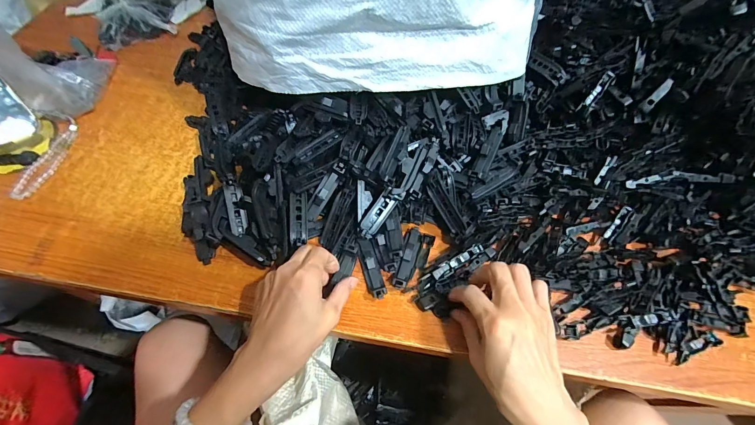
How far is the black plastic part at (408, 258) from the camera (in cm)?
35.3
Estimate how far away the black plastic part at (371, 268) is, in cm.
34.6
